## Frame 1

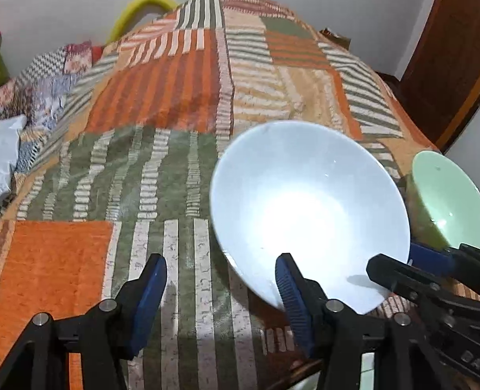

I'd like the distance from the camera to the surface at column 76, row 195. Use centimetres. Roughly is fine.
Around 18cm.
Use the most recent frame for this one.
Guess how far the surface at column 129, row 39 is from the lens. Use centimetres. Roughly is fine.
41cm, roughly.
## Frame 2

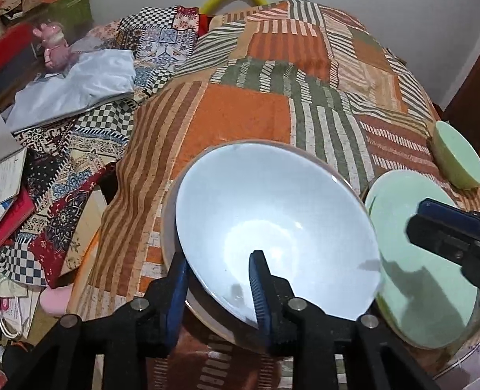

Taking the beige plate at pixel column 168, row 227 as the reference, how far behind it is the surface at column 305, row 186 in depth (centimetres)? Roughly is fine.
Estimated 6cm.
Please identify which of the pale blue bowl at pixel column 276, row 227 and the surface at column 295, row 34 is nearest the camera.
It looks like the pale blue bowl at pixel column 276, row 227 is nearer.
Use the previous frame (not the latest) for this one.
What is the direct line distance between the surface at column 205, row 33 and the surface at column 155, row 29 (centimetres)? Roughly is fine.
It's about 14cm.
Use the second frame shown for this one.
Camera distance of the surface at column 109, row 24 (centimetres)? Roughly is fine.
That's 74cm.
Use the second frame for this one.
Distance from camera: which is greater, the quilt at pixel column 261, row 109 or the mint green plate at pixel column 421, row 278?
The quilt.
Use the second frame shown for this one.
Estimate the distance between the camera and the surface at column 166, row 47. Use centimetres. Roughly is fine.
Approximately 76cm.
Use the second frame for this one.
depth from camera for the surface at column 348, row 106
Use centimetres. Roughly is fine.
It's 34cm away.
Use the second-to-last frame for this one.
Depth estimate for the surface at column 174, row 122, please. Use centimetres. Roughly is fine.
Estimated at 26cm.
